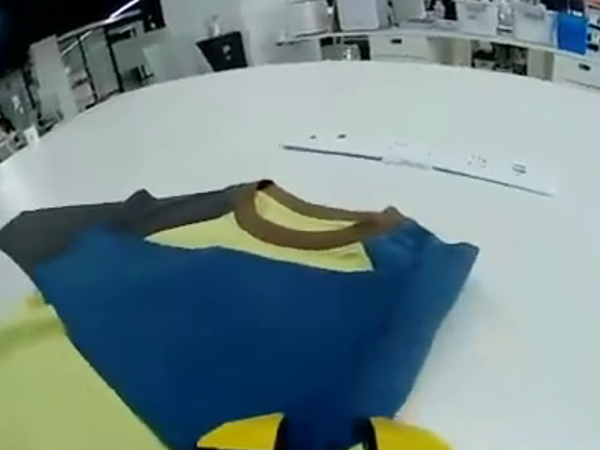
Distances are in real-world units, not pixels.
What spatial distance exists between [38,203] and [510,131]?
70.8cm

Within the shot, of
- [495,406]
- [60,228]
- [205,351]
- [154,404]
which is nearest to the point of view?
[495,406]

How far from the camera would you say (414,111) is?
465 mm

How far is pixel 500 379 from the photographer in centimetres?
13.3

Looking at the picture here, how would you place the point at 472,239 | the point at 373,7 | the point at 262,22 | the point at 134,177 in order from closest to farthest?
1. the point at 472,239
2. the point at 134,177
3. the point at 373,7
4. the point at 262,22

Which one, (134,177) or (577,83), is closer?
(134,177)

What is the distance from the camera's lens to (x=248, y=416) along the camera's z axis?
5.37 inches

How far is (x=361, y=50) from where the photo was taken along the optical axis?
337.0cm

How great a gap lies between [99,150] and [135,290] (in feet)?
1.753

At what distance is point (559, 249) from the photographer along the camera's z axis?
0.642 ft

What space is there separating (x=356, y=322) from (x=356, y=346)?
16 mm

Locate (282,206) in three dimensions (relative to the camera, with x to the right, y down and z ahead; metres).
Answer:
(-0.014, -0.015, 0.281)

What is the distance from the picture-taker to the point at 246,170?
0.371m

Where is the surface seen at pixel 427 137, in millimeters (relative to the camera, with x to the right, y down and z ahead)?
(146, -103, 375)

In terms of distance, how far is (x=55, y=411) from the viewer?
0.146m

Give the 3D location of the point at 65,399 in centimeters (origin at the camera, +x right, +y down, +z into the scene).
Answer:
(-14.4, 10.0, 15.4)

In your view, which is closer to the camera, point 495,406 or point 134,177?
point 495,406

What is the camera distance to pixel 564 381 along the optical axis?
0.121 metres

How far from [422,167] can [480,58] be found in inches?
181.96

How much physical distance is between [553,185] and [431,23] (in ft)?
8.502

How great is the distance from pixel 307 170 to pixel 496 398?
0.270m

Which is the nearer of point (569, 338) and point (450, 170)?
point (569, 338)

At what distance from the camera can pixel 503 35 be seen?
5.398ft
